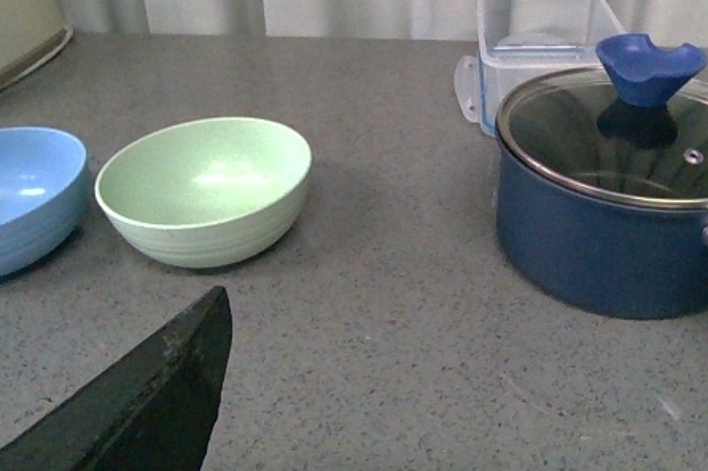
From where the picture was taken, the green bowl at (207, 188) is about 46.3 cm away.
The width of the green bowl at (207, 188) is 12.6 cm.
